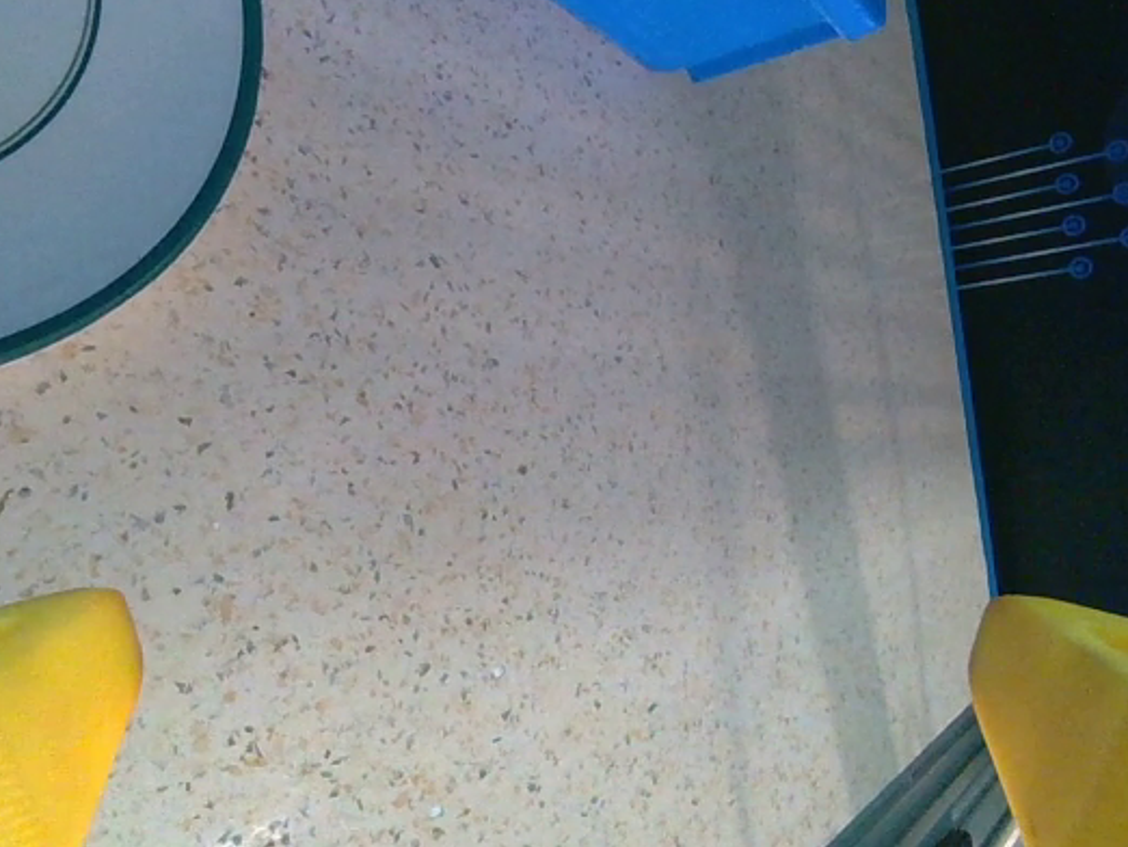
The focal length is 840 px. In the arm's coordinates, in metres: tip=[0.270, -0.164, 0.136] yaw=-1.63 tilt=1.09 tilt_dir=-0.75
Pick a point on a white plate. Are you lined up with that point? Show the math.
White plate: pixel (57, 9)
Going straight down, the gripper lands at: (82, 603)
Gap right in the image ≈ -0.025 m
Gap up in the image ≈ 0.126 m
Image right, in the arm's axes = (cos(yaw), sin(yaw)) = (cos(-1.63), sin(-1.63)) = (-0.059, -0.998)
Image up, in the arm's axes = (-sin(yaw), cos(yaw)) = (0.998, -0.059)
Move = gap right × image right + gap up × image up = -0.025 × (-0.059, -0.998) + 0.126 × (0.998, -0.059) = (0.127, 0.018) m
Target = tip + move = (0.270, -0.164) + (0.127, 0.018) = (0.397, -0.146) m
Distance to move = √(0.127² + 0.018²) = 0.128 m
Lined up (within 0.02 m)? 0.128 ≥ 0.02, so no
